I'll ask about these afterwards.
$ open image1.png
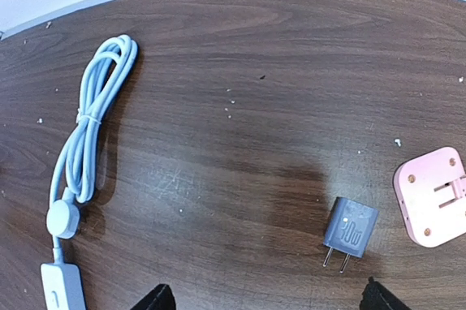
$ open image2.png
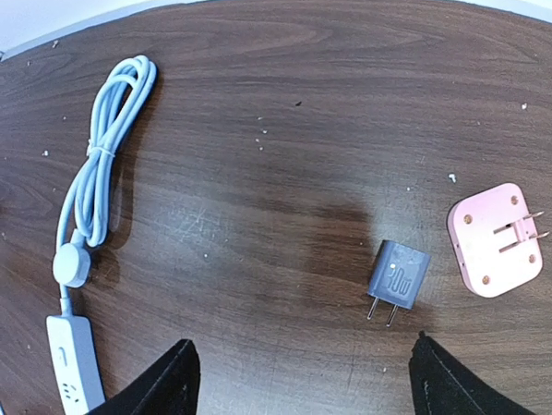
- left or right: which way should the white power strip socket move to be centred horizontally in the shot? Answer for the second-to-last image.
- Right.
